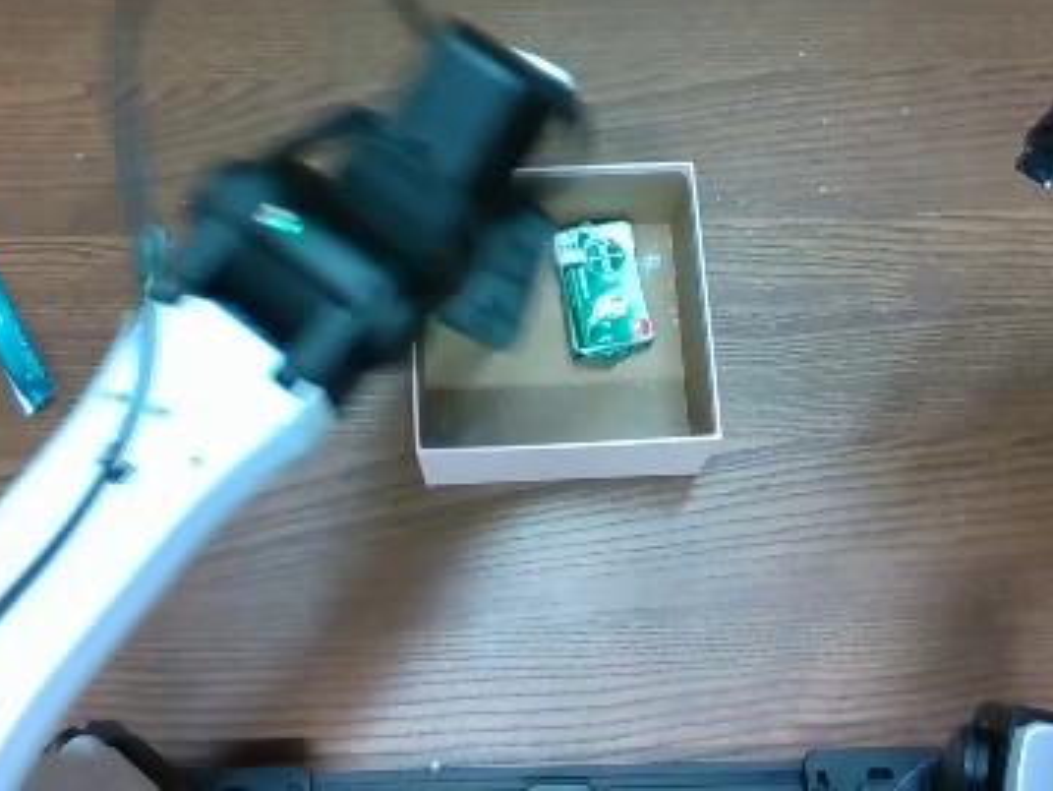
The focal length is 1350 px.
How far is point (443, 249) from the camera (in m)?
0.526
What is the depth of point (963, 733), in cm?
71.7
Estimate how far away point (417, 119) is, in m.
0.490
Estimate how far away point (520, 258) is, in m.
0.612
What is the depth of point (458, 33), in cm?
48.7
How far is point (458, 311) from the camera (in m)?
0.618
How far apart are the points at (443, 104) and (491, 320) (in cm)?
15.5
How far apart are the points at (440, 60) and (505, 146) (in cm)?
4.4
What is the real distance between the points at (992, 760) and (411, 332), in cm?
43.3
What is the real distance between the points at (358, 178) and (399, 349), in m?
0.066
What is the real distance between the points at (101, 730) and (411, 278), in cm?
37.5
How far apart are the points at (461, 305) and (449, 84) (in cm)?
15.6
